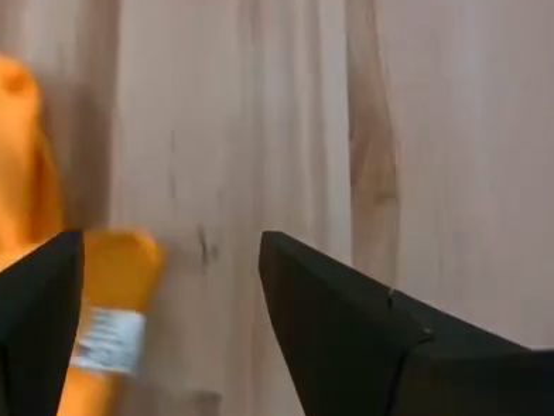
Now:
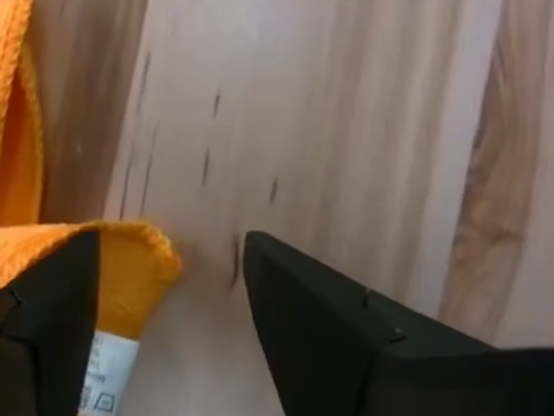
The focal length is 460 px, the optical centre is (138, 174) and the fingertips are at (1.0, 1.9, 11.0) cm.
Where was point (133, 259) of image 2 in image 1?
[129, 251]
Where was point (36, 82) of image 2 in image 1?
[49, 150]
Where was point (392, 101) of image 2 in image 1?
[288, 118]
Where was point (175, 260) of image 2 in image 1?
[159, 250]
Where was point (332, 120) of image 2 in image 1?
[251, 138]
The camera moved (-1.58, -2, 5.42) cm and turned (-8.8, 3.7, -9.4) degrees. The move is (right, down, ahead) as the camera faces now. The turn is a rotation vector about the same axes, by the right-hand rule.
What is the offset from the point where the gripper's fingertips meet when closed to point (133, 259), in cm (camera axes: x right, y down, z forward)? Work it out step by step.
Match in image 1: (129, 251)
Lens distortion: small
Corrected for the turn = (129, 251) rotated by (8.8, -3.7, 9.4) degrees = (93, 175)
Parallax in y = 175 - 259 = -84 px
Pixels from centre = 175 - 174 = 1 px
Depth = (focal length * move down - pixels from centre * move ahead) / parallax = (460 * (-2) - 1 * 5.42) / (-84) = (-920 - 5.42) / (-84) = -925.42 / (-84) = 11.0 cm
Right of the camera = (x - centre x) * depth / focal length = (133 - 138) * 11.0 / 460 = -0.1 cm
Down from the camera = (y - centre y) * depth / focal length = (259 - 174) * 11.0 / 460 = 2.0 cm
Offset = (right, down, depth) - fingertips = (-0.1, 2.0, 11.0) - (1.0, 1.9, 11.0) = (-1.1, 0.1, 0.0) cm
Would closing now pinch that exact spot? yes
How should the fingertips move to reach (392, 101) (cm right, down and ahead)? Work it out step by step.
Match in image 1: (288, 118)
Lens distortion: small
Corrected for the turn = (288, 118) rotated by (8.8, -3.7, 9.4) degrees = (272, 70)
Parallax in x = 272 - 392 = -120 px
Pixels from centre = 272 - 138 = 134 px
Depth = (focal length * move right - pixels from centre * move ahead) / parallax = (460 * (-1.58) - 134 * 5.42) / (-120) = (-726.8 - 726.28) / (-120) = -1453.08 / (-120) = 12.1 cm
Right of the camera = (x - centre x) * depth / focal length = (392 - 138) * 12.1 / 460 = 6.7 cm
Down from the camera = (y - centre y) * depth / focal length = (101 - 174) * 12.1 / 460 = -1.9 cm
Offset = (right, down, depth) - fingertips = (6.7, -1.9, 12.1) - (1.0, 1.9, 11.0) = (5.7, -3.8, 1.1) cm
Would closing now pinch that exact spot? no
